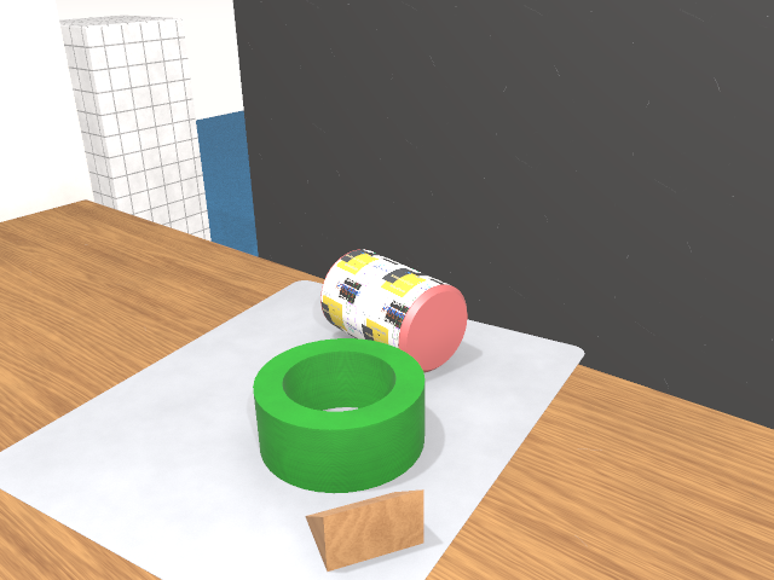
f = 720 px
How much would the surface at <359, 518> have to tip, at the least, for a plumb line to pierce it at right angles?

90°

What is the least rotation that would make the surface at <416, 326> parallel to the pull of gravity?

1°

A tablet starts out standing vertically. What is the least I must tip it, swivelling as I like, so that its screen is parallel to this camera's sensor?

25°

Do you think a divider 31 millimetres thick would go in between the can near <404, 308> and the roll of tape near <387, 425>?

no

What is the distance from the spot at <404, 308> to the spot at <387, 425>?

125 millimetres

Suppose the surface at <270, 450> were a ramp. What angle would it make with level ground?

90°

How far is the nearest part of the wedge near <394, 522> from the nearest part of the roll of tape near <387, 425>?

9 millimetres

